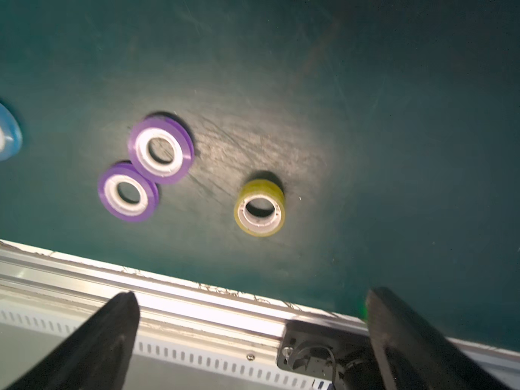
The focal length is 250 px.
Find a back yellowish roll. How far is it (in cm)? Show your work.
Pixel: (261, 227)
Edge pixels: (259, 179), (259, 236)
Span in the image = 236 − 179 = 57 px
Physical span ≈ 4.8 cm
Distance from the camera = focal length × physical span / span in the image = 250 × 4.8 / 57 = 21.1 cm
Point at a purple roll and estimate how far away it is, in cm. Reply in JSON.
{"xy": [130, 211], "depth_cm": 23.9}
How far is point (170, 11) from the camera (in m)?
0.174
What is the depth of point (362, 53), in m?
0.171
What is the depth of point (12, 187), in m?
0.250
